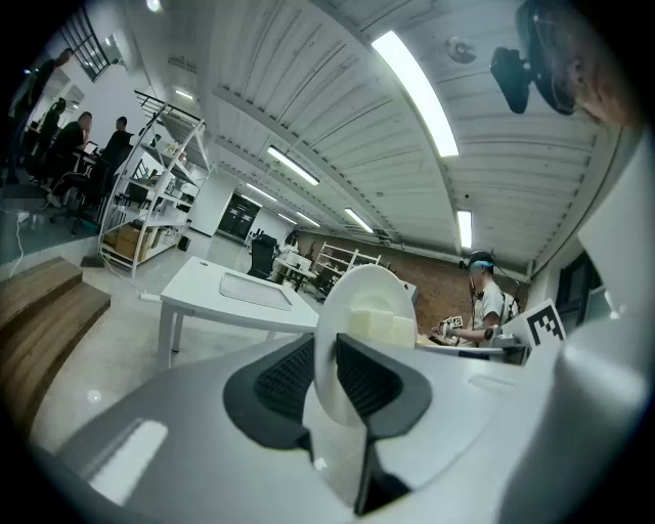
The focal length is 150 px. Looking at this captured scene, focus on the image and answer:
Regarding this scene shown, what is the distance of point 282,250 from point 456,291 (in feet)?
13.393

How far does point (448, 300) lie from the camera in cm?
299.1

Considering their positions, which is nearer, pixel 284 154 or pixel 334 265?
pixel 284 154

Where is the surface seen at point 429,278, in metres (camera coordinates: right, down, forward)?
(2.625, 0.467, 3.479)

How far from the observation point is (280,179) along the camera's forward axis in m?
3.785

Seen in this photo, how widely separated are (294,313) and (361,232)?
14.485ft

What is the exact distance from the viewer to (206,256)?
9.952 ft

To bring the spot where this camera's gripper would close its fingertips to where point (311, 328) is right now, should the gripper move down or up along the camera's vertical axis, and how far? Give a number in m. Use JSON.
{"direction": "down", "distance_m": 0.266}

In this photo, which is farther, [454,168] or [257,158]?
[257,158]

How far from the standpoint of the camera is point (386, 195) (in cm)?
278.9

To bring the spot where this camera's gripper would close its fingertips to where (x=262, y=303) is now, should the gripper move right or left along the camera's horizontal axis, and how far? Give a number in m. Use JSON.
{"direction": "left", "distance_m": 0.296}

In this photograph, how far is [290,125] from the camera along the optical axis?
6.232ft

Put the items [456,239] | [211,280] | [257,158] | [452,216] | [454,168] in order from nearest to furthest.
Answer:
1. [211,280]
2. [454,168]
3. [452,216]
4. [456,239]
5. [257,158]

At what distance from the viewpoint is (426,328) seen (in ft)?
10.257

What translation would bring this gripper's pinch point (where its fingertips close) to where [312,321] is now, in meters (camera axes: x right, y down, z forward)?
(-0.077, 0.259, 0.641)

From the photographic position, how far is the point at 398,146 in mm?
1572

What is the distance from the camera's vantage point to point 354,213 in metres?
3.425

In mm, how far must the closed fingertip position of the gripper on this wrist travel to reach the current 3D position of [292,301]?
851

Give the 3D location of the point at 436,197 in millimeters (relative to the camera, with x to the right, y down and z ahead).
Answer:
(1772, -1024, 2061)

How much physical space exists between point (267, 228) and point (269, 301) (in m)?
4.930

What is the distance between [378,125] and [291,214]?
4171 mm

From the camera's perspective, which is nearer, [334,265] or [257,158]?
[257,158]

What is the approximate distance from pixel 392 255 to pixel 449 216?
244.7cm

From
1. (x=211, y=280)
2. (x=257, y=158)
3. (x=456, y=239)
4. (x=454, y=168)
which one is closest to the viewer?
(x=211, y=280)

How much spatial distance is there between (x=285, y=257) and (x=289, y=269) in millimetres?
273

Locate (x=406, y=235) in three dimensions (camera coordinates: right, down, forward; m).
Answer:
(2.337, -0.718, 4.134)

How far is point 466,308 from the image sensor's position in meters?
2.663
